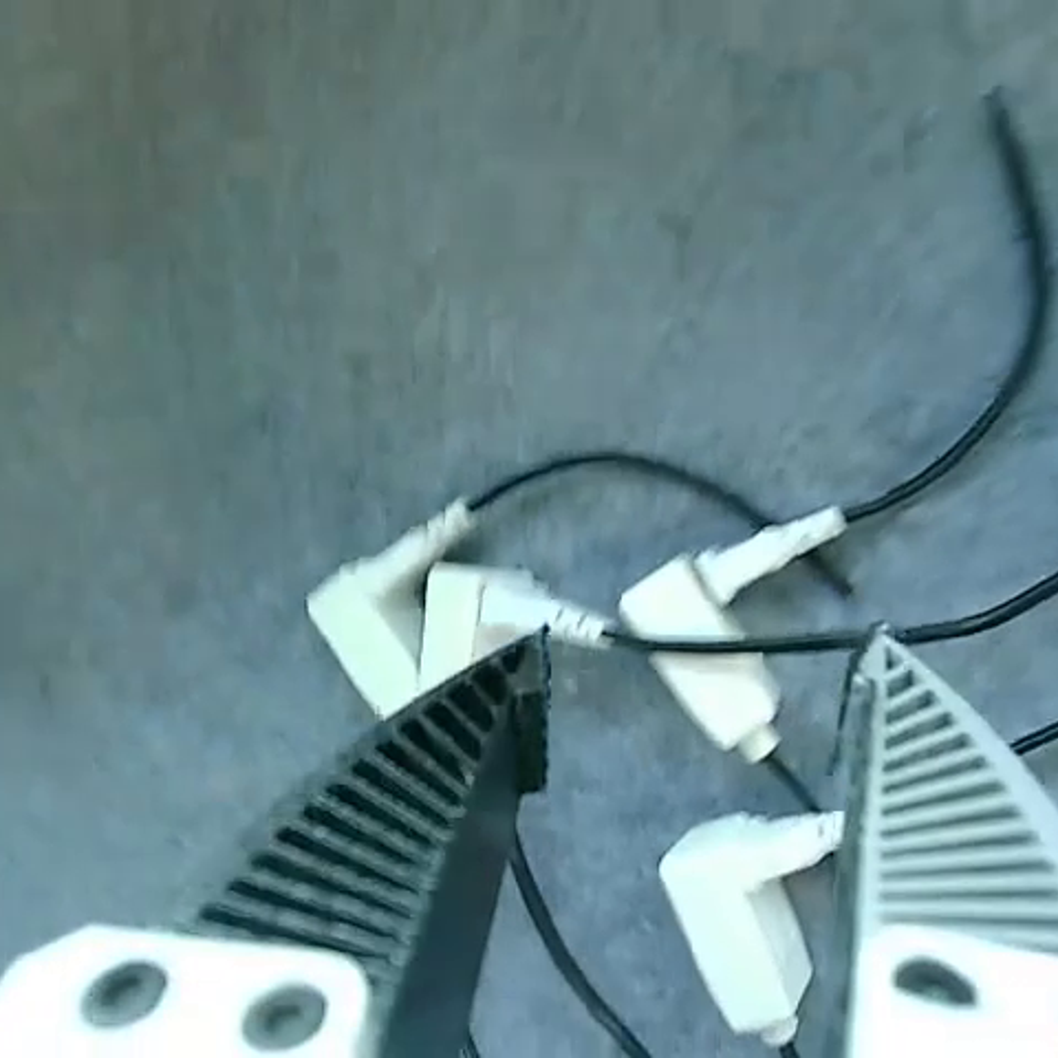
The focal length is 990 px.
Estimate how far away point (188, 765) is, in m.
0.364
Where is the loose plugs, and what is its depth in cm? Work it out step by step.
Position in the image: (739, 924)
Opposite edges: (717, 1006), (757, 816)
Apparent span = sqrt((757 - 717)^2 + (1006 - 816)^2) = 194 px
Real span ≈ 5.1 cm
Depth = focal length * real span / apparent span = 990 * 5.1 / 194 = 26.0 cm
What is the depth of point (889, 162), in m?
0.256
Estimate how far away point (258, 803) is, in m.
0.353
